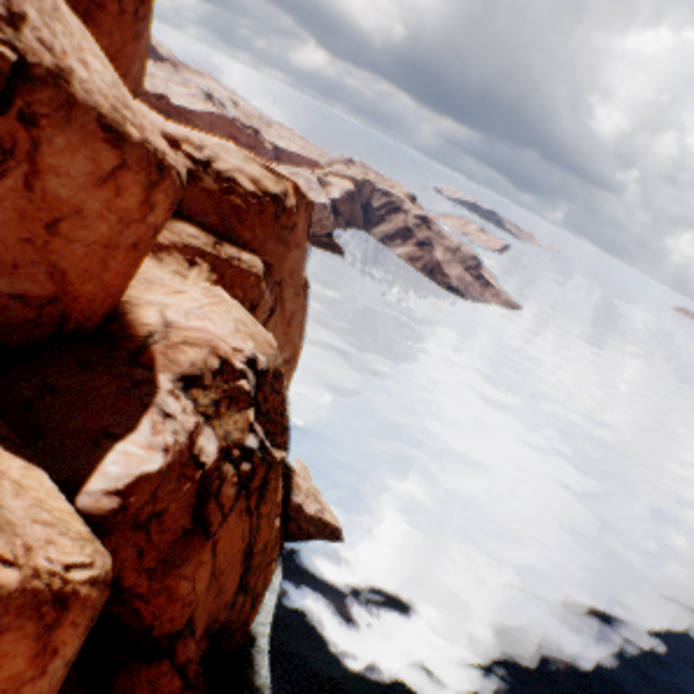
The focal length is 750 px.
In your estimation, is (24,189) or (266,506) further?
(266,506)

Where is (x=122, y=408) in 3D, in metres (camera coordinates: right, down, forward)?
(-7.77, 2.22, 26.14)

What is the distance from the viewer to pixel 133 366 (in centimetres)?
2850

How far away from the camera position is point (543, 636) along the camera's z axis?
169ft

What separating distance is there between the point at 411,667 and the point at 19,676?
29.2m

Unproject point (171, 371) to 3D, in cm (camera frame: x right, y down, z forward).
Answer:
(-667, 101, 2871)

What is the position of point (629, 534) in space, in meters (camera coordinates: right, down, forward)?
(29.66, 19.74, 75.98)

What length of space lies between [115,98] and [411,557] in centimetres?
3790

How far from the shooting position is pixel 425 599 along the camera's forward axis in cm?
4930

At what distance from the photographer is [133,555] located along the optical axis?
977 inches

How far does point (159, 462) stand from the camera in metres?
24.4

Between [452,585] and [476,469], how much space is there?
21.9m

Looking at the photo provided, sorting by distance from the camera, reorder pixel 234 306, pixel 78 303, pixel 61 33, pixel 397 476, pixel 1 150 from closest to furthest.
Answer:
pixel 1 150, pixel 61 33, pixel 78 303, pixel 234 306, pixel 397 476

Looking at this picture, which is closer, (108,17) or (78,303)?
(78,303)

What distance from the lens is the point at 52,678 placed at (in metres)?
19.3

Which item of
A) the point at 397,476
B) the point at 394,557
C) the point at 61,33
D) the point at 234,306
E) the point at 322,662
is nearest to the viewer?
the point at 61,33

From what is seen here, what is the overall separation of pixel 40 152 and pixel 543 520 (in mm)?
58028

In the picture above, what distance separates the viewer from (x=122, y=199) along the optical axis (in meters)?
27.3

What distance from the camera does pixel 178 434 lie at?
2639 centimetres

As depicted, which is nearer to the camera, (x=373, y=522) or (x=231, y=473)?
(x=231, y=473)

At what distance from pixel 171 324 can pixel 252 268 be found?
15.2 m

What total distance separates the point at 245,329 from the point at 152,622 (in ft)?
43.6

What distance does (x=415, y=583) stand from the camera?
50548mm
